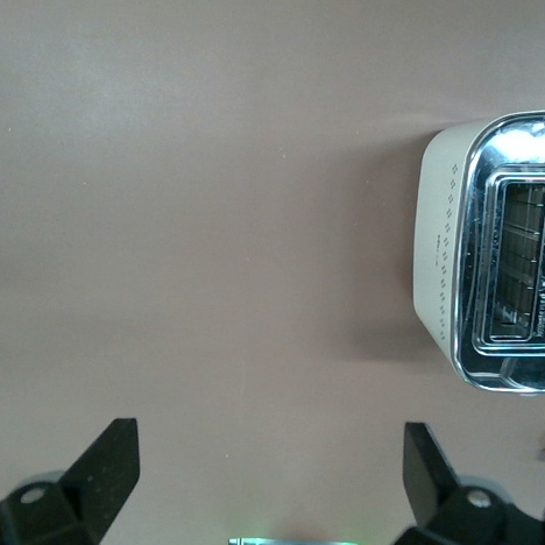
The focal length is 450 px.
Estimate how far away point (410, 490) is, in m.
0.135
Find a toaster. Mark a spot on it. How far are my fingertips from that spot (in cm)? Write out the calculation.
Where the fingertips would meet: pixel (274, 431), depth ≈ 16.4 cm
Toaster: pixel (530, 210), depth ≈ 39.7 cm
Forward = object depth - fingertip depth = 39.7 - 16.4 = 23.3 cm
Right of the fingertips ≈ 21.1 cm
Down from the fingertips ≈ -11.0 cm
Straight-line distance = sqrt(forward^2 + right^2 + down^2) = sqrt(23.3^2 + 21.1^2 + (-11.0)^2) = 33.3 cm
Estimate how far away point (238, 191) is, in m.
0.551
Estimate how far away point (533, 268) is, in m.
0.399
